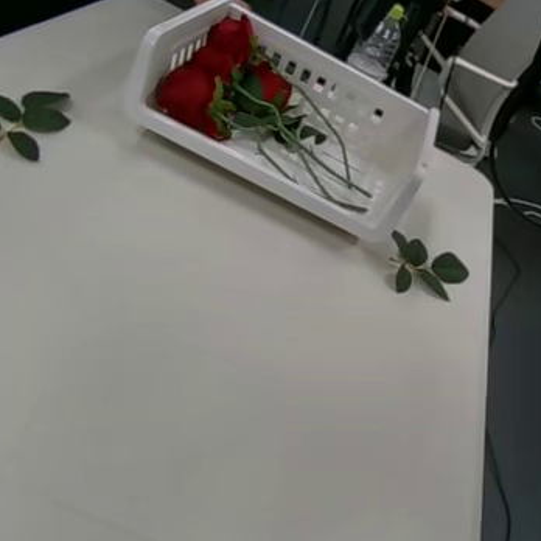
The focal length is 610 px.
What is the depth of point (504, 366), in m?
2.068
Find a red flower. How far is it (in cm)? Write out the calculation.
Location: (274, 87)
Opposite edges: (254, 69), (287, 104)
Size in pixels = √((287 - 254)² + (104 - 69)²) = 48 px
Real size ≈ 6.5 cm
Distance from the camera = focal length · real size / size in pixels = 610 · 6.5 / 48 = 82.6 cm
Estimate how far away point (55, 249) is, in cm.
57.1
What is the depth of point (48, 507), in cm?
41.1
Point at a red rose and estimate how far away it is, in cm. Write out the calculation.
Location: (237, 39)
Opposite edges: (219, 23), (252, 50)
Size in pixels = √((252 - 219)² + (50 - 23)²) = 43 px
Real size ≈ 5.7 cm
Distance from the camera = focal length · real size / size in pixels = 610 · 5.7 / 43 = 80.9 cm
